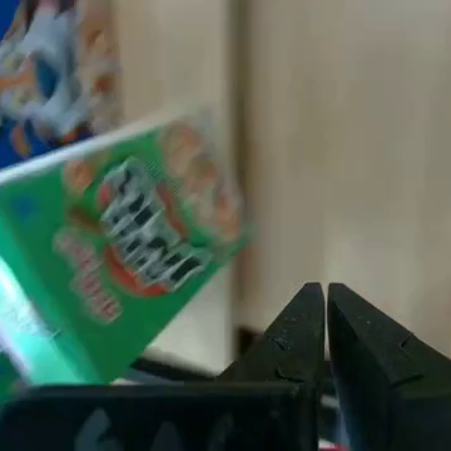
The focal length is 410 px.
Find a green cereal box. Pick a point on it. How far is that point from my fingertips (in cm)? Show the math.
Where the fingertips would meet: at (325, 300), depth ~ 11.0 cm
Green cereal box: at (99, 232), depth ~ 14.6 cm
Ahead = object depth - fingertip depth = 14.6 - 11.0 = 3.6 cm
Right of the fingertips ~ -7.8 cm
Down from the fingertips ~ -1.8 cm
Straight-line distance = sqrt(ahead**2 + right**2 + down**2) = sqrt(3.6**2 + (-7.8)**2 + (-1.8)**2) = 8.8 cm
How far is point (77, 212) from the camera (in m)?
0.14
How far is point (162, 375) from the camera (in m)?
0.33
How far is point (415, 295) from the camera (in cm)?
26.8
